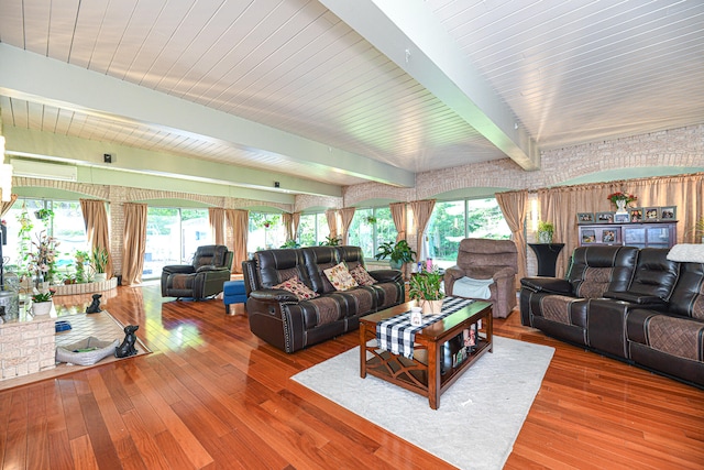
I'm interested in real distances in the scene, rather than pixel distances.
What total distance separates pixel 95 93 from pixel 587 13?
13.5 feet

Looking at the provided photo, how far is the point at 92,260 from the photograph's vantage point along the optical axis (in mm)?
7090

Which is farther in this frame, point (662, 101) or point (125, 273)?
point (125, 273)

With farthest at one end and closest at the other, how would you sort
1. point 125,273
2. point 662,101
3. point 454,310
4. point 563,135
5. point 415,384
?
1. point 125,273
2. point 563,135
3. point 662,101
4. point 454,310
5. point 415,384

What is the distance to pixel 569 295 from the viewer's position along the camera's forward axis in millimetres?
3486

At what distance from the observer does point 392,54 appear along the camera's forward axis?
2.04 meters

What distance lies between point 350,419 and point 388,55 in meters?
2.45

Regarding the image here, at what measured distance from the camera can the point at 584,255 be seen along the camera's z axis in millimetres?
3689

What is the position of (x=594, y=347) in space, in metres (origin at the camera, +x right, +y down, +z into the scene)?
(2.35, 1.09, 2.92)

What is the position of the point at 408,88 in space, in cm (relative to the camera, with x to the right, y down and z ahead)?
(60, -156, 322)

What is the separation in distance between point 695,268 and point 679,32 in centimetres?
202

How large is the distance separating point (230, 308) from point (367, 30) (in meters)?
4.49

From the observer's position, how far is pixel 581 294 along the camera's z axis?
3465mm

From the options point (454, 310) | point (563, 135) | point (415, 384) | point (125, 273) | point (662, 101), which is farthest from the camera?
point (125, 273)

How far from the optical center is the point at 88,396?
7.63 feet

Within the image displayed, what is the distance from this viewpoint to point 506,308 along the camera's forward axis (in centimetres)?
426

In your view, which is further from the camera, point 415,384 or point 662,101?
point 662,101

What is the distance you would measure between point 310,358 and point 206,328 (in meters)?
1.84

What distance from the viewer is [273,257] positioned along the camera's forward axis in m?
3.75

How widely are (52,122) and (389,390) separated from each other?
17.6ft

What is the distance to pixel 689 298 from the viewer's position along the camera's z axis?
268cm

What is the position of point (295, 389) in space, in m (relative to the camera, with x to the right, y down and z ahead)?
(-0.45, 1.22, 2.38)

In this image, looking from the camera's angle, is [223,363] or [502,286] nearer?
[223,363]
